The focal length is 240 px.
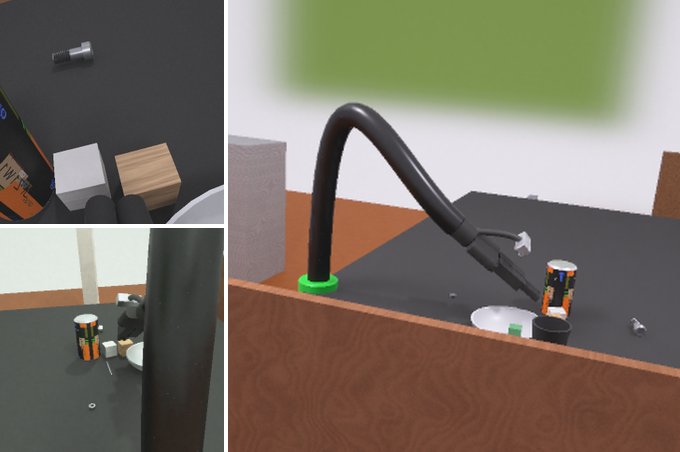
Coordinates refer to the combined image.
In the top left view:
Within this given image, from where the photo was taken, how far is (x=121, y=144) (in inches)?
8.35

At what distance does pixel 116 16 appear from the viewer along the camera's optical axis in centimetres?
39.0

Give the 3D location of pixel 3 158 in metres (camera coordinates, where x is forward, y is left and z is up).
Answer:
(0.126, 0.062, -0.026)

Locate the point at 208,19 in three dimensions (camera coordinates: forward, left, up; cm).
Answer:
(34.7, -15.6, 14.9)

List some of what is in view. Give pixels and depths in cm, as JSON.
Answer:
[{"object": "block", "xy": [150, 175], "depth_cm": 14.7}, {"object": "cube", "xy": [79, 175], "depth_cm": 15.8}, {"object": "bolt", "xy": [75, 54], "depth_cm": 29.5}]

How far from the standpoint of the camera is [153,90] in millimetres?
253

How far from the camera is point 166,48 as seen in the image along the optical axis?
302 millimetres

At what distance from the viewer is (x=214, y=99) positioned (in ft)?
0.762

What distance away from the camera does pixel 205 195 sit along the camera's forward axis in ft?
0.426

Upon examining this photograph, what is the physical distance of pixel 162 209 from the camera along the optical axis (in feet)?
0.545

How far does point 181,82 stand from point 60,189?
17.3 centimetres

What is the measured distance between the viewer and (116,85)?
0.267 metres
